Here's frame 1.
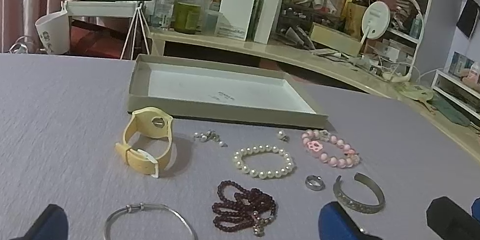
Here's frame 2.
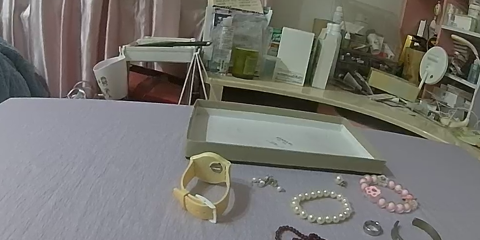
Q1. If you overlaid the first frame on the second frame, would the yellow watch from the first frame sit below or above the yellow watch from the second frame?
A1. above

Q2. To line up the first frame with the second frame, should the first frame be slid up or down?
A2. down

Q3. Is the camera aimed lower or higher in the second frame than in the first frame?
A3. higher

